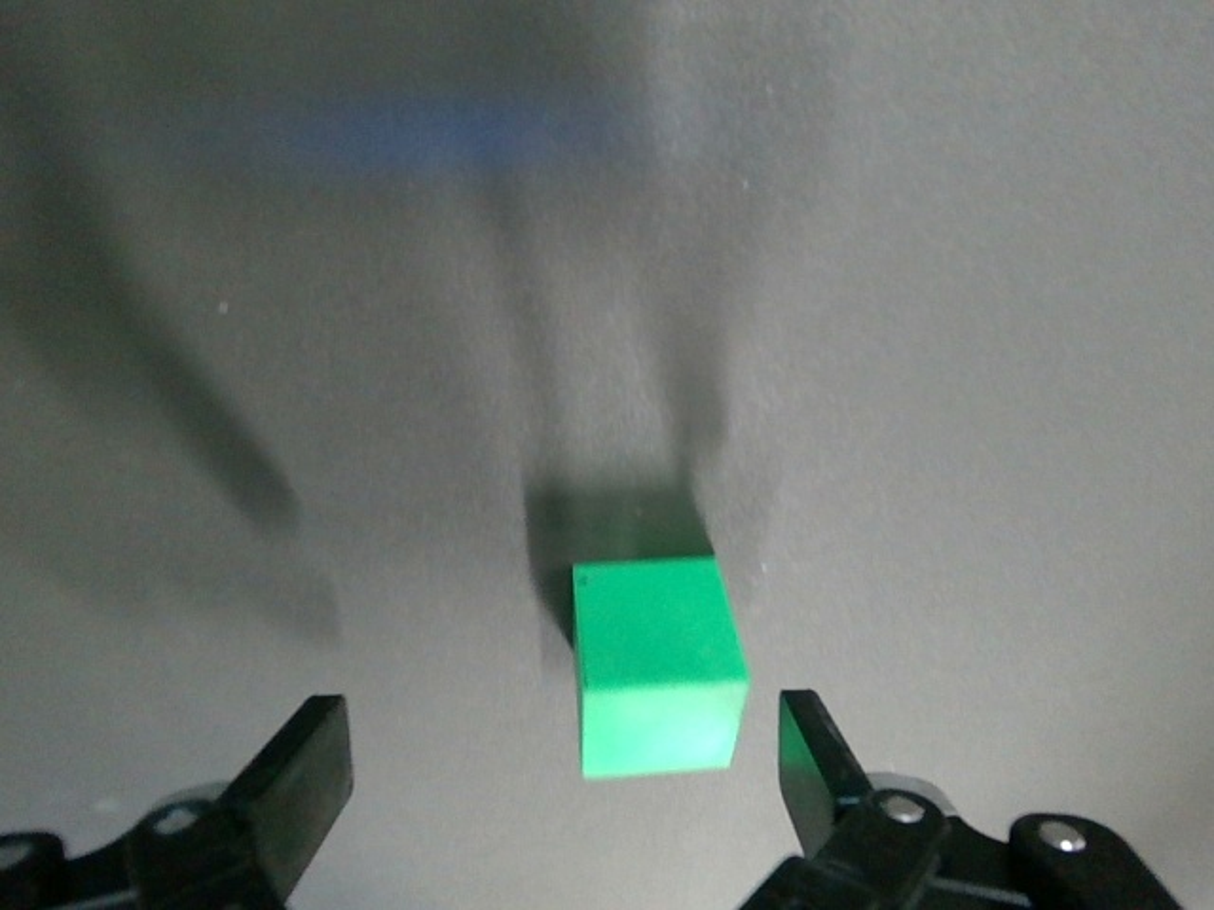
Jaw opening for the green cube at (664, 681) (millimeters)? 34 millimeters
